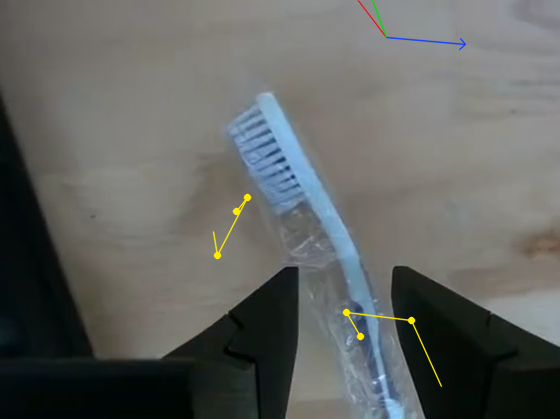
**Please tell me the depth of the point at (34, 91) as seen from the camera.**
About 4.8 inches

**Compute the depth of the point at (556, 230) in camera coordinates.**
About 4.3 inches

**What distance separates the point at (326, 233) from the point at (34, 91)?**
About 4.0 inches

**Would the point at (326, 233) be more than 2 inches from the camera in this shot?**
Yep

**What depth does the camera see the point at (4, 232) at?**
About 4.8 inches

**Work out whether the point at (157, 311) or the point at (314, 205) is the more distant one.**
The point at (157, 311)

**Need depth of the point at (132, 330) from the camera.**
About 5.7 inches

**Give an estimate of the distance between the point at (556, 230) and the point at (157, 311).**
About 5.4 inches

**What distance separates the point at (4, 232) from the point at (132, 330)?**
About 2.1 inches

